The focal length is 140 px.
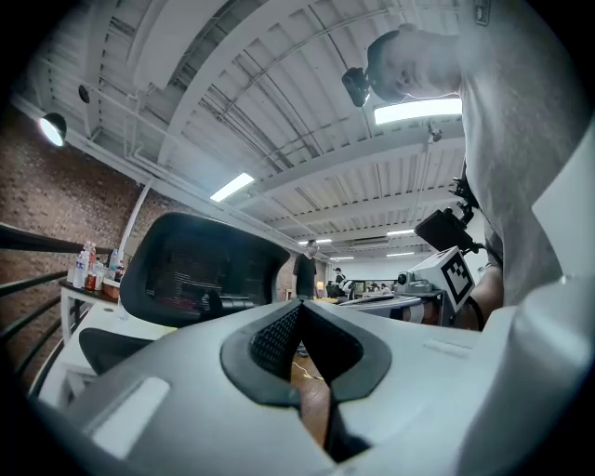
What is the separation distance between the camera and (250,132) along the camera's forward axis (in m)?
1.767

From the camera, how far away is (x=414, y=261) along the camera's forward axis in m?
4.058

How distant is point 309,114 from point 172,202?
3.230 meters

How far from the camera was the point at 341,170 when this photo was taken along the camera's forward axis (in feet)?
6.606

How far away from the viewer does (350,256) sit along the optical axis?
16.092 feet

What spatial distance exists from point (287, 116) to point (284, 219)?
327.2 cm

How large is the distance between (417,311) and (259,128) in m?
2.385

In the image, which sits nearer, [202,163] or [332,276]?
[202,163]

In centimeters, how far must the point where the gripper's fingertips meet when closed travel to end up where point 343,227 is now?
488.2

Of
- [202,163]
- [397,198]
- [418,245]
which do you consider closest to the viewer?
[202,163]

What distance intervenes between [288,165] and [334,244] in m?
3.389

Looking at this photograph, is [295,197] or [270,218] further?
[270,218]

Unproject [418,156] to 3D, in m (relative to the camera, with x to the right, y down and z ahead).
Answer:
(1.991, -1.300, 1.722)

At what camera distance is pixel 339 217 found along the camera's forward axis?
3.547 meters

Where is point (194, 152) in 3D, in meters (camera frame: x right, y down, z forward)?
(-1.955, -1.558, 2.050)

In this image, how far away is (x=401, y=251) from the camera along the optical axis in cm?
428.9

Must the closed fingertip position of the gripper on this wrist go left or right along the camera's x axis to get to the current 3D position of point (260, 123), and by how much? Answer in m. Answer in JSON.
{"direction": "left", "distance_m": 0.542}

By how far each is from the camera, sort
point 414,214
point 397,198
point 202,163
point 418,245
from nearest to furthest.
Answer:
point 202,163, point 397,198, point 414,214, point 418,245

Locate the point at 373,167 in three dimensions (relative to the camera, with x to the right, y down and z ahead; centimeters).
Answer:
(133.1, -120.0, 220.1)

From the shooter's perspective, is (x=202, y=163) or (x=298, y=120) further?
(x=202, y=163)

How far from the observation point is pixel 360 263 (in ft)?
16.094

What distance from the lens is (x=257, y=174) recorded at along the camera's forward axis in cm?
267.6

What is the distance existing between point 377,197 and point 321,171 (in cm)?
178.4

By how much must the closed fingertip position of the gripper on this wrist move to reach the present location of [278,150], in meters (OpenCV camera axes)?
(-0.343, -1.447, 1.981)

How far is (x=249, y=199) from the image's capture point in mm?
2984

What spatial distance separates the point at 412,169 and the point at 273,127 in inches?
97.77

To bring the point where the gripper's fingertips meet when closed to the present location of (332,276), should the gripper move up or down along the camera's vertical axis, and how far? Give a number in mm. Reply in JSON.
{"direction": "down", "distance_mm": 1462}
